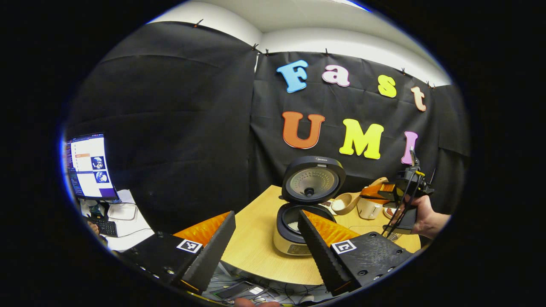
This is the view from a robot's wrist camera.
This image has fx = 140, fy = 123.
- Point (228, 185) is less than 1300 millimeters from camera, true? Write 1 for yes and 0 for no.
= 1
- How far is point (228, 185) to point (248, 61) in mm? Digits only.
= 1144
- Point (358, 139) is how far from the camera in mm? Digits only.
= 868
- Does point (181, 135) appear deeper in the image than point (248, 61)? Write 1 for yes and 0 for no.
= 0
- Is distance camera to point (170, 221) smaller than 1100 millimeters? Write 1 for yes and 0 for no.
= 1
- Can you measure point (170, 221) to point (311, 123) in mm? Digits only.
= 1293
